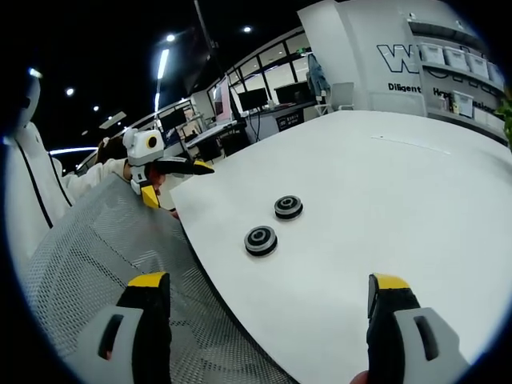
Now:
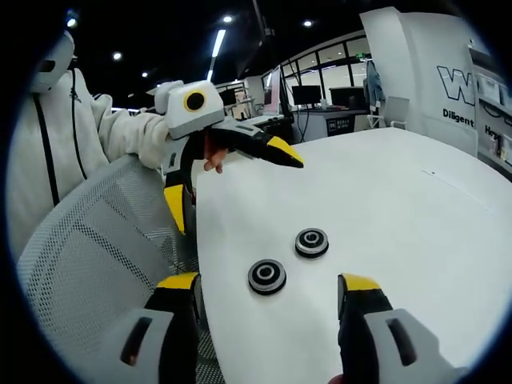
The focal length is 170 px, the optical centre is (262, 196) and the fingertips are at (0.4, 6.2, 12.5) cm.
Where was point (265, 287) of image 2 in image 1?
[260, 247]
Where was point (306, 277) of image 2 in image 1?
[290, 234]
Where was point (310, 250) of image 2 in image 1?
[288, 211]
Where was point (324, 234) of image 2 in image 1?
[297, 197]
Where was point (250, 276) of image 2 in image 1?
[246, 242]
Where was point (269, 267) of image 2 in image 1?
[260, 231]
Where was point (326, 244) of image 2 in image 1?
[300, 204]
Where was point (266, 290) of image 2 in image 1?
[262, 249]
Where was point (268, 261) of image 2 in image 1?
[259, 227]
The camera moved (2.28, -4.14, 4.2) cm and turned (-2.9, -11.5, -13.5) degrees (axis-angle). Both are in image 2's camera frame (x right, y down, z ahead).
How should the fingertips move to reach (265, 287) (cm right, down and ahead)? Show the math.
In image 1: (260, 247)
Lens distortion: too large to triangulate
Depth: about 15.9 cm
Right of the camera: about 0.3 cm
Down from the camera: about 9.5 cm
Offset = (right, down, depth) - fingertips = (0.3, 9.5, 15.9) - (0.4, 6.2, 12.5) = (-0.1, 3.3, 3.4) cm
Between the fingers? no
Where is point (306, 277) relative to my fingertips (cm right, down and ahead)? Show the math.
In image 1: (290, 234)
Lens distortion: too large to triangulate
Depth: about 17.7 cm
Right of the camera: about 5.1 cm
Down from the camera: about 9.4 cm
Offset = (right, down, depth) - fingertips = (5.1, 9.4, 17.7) - (0.4, 6.2, 12.5) = (4.7, 3.2, 5.2) cm
Between the fingers? no
